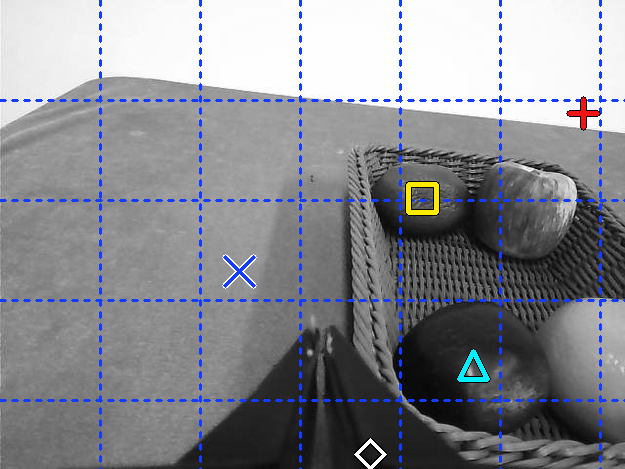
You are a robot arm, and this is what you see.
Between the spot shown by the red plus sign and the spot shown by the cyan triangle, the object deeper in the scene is the spot shown by the red plus sign.
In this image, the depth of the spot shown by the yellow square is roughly 34.1 centimeters.
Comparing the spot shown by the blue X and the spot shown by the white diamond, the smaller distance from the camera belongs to the spot shown by the white diamond.
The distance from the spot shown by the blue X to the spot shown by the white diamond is 26.7 centimeters.
